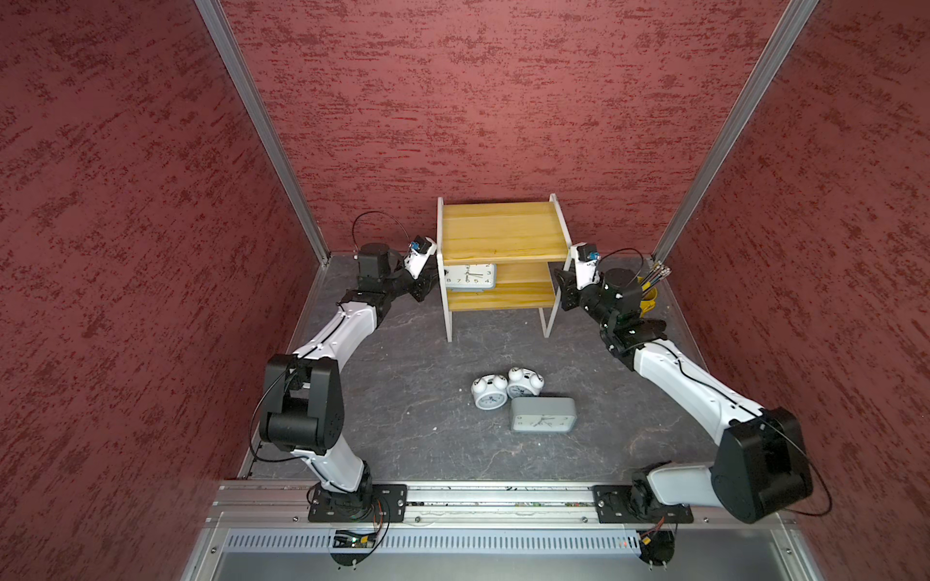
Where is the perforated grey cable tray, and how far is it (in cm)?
(622, 540), 72.0 cm
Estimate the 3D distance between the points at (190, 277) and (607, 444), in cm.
97.2
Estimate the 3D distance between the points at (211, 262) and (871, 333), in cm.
125.2
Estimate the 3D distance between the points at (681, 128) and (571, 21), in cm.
41.3
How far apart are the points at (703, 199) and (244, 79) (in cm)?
124.7
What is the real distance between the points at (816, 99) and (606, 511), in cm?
94.3
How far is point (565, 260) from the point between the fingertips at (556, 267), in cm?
5.3
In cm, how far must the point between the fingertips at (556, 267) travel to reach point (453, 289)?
27.4
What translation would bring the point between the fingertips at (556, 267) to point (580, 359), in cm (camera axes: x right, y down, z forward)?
10.3, 24.8, 16.0
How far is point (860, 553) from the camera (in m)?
0.616
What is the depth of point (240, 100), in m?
0.834
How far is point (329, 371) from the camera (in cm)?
46.9
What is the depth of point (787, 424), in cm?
43.1
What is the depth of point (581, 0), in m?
0.714
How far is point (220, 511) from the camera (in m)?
0.744
